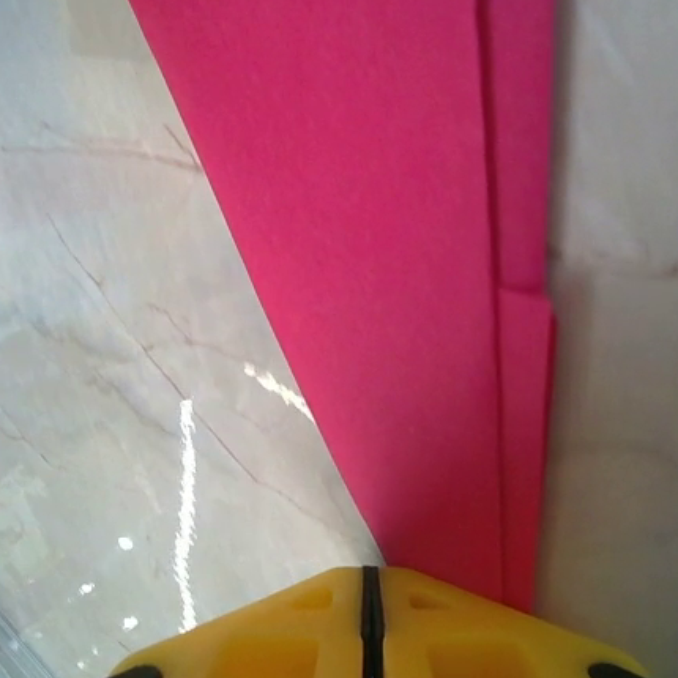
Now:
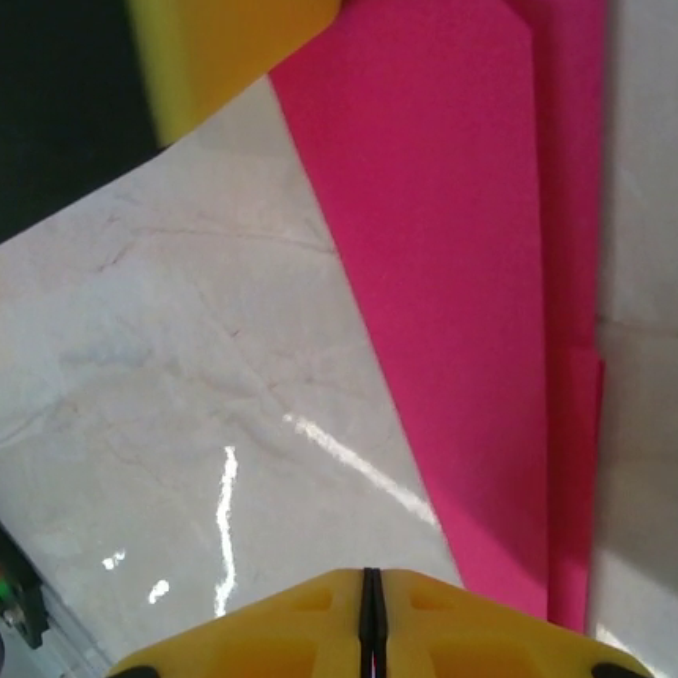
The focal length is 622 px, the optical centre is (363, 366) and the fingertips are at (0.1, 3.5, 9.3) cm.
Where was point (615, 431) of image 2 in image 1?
[576, 411]
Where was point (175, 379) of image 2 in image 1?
[45, 340]
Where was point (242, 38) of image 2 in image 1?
out of view
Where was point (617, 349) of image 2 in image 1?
[579, 296]
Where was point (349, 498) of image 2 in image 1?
[247, 483]
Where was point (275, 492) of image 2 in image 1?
[165, 474]
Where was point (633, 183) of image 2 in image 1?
[605, 36]
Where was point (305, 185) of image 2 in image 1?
[158, 78]
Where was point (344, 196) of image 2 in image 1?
[208, 84]
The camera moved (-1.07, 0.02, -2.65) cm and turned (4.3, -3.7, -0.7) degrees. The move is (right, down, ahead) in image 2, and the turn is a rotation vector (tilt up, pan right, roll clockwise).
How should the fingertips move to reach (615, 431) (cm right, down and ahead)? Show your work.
Same point in image 1: (576, 411)
Lens distortion: small
Without the rotation = (576, 411) rotated by (-4.3, 3.7, 0.7) degrees = (623, 463)
Disparity in y = 463 - 431 = 32 px
Pixels from centre = 463 - 366 = 97 px
Depth = (focal length × move down - pixels from centre × move ahead) / disparity = (622 × 0.02 - 97 × (-2.65)) / 32 = (12.44 - (-257.05)) / 32 = 269.49 / 32 = 8.4 cm
Right of the camera = (x - centre x) × depth / focal length = (615 - 363) × 8.4 / 622 = 3.4 cm
Down from the camera = (y - centre y) × depth / focal length = (431 - 366) × 8.4 / 622 = 0.9 cm
From the fingertips = (right, down, depth) - fingertips = (3.4, 0.9, 8.4) - (0.1, 3.5, 9.3) = (3.3, -2.6, -0.9) cm
Between the fingers? no
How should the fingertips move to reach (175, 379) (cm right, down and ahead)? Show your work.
Same point in image 1: (45, 340)
Lens distortion: small
Without the rotation = (45, 340) rotated by (-4.3, 3.7, 0.7) degrees = (94, 383)
Disparity in x = 94 - 175 = -81 px
Pixels from centre = 94 - 363 = -269 px
Depth = (focal length × move right - pixels from centre × move ahead) / disparity = (622 × (-1.07) - (-269) × (-2.65)) / (-81) = (-665.54 - 712.85) / (-81) = -1378.39 / (-81) = 17.0 cm
Right of the camera = (x - centre x) × depth / focal length = (175 - 363) × 17.0 / 622 = -5.1 cm
Down from the camera = (y - centre y) × depth / focal length = (379 - 366) × 17.0 / 622 = 0.4 cm
From the fingertips = (right, down, depth) - fingertips = (-5.1, 0.4, 17.0) - (0.1, 3.5, 9.3) = (-5.2, -3.1, 7.7) cm
Between the fingers? no
